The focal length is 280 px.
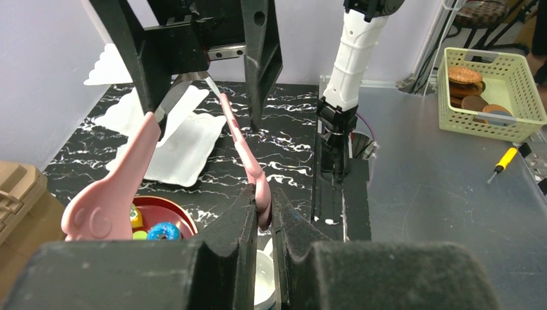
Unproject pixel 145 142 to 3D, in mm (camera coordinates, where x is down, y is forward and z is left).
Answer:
(-10, 186, 82)

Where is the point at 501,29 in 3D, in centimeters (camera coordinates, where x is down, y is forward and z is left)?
(-94.0, 202.4, -171.1)

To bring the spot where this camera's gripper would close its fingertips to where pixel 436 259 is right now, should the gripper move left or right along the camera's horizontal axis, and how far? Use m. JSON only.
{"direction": "right", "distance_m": 0.022}

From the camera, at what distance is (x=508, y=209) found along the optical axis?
1.942ft

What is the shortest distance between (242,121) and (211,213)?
29.6 centimetres

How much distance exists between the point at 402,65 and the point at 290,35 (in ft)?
1.159

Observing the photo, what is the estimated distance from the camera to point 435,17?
2.346ft

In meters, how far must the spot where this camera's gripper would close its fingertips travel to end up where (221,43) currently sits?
0.163

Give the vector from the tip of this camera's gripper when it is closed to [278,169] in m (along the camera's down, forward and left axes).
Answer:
(0.012, 0.542, -0.027)

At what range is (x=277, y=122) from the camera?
797 mm

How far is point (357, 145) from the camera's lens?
0.727m

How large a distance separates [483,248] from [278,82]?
68.8 cm

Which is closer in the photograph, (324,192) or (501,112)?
(324,192)

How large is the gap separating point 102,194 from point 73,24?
0.927m

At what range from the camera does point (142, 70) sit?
21.1 cm

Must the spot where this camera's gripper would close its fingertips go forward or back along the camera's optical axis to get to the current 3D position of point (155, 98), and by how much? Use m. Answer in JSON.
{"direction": "forward", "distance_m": 0.074}

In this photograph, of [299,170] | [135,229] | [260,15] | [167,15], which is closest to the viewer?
[260,15]

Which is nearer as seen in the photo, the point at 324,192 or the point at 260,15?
the point at 260,15

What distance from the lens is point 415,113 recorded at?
79.2cm

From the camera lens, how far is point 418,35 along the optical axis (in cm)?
76.7

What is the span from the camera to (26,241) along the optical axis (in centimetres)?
49.4

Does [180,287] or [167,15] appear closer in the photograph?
[180,287]

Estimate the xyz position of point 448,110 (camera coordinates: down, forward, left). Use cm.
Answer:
(-11.9, 70.0, -45.7)

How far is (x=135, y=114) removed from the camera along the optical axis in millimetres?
634

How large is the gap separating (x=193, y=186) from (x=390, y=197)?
18.03 inches

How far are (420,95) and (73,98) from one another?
3.410 feet

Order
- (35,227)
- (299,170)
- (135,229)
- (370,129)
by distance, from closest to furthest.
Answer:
1. (35,227)
2. (135,229)
3. (299,170)
4. (370,129)
